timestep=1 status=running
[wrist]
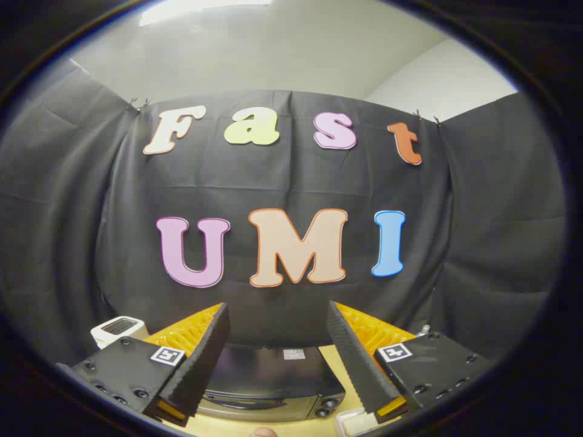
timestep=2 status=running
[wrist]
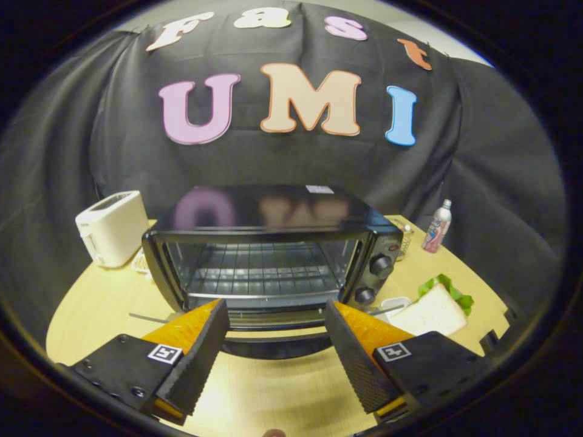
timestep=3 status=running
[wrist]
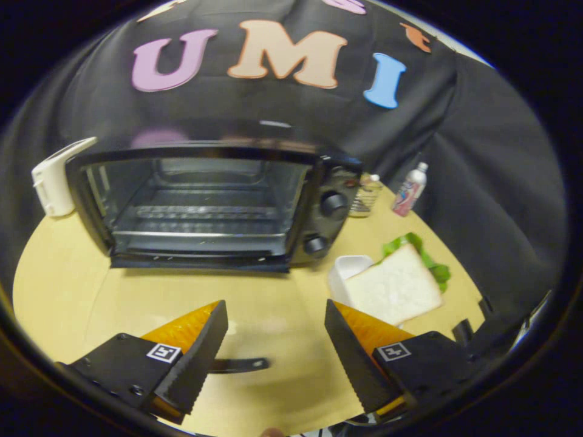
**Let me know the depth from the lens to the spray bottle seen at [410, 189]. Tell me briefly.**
Around 51.8 centimeters.

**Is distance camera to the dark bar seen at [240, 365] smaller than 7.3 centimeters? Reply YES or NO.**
NO.

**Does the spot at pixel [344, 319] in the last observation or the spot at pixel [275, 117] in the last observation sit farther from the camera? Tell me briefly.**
Farther: the spot at pixel [275, 117] in the last observation

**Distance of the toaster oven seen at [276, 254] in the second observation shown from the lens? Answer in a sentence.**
It's roughly 41.8 centimeters from the lens.

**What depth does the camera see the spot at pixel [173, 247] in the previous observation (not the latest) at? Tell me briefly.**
Estimated at 22.5 centimeters.

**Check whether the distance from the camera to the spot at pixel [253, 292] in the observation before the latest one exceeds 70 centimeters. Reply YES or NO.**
NO.

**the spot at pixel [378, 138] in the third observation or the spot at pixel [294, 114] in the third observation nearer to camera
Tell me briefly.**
Closer: the spot at pixel [294, 114] in the third observation

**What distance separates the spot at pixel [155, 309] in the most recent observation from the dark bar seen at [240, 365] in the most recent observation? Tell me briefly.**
approx 13.7 centimeters

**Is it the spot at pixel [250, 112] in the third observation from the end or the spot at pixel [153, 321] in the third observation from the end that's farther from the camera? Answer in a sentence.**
The spot at pixel [250, 112] in the third observation from the end is the farther one.

